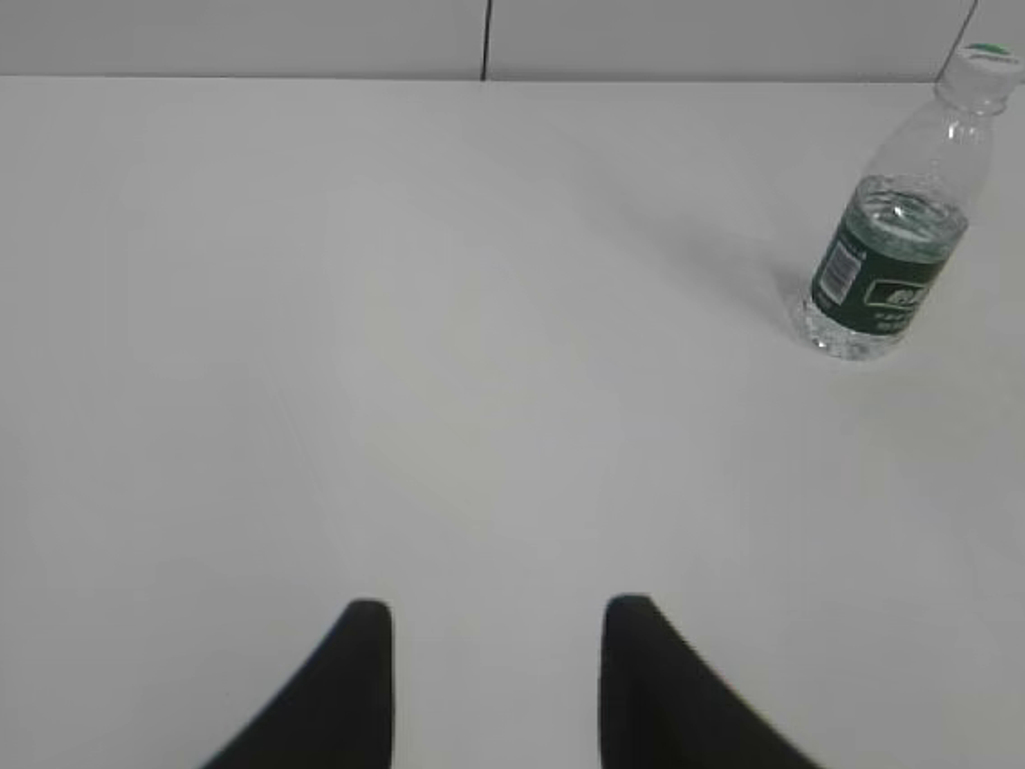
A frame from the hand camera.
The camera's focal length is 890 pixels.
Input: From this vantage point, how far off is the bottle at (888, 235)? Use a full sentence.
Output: Looking through the camera, the bottle at (888, 235) is about 45.8cm away.
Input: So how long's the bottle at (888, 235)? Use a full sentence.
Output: The real-world length of the bottle at (888, 235) comes to approximately 17.0cm.
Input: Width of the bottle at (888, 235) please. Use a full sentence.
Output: In reality, the bottle at (888, 235) is 5.5cm wide.
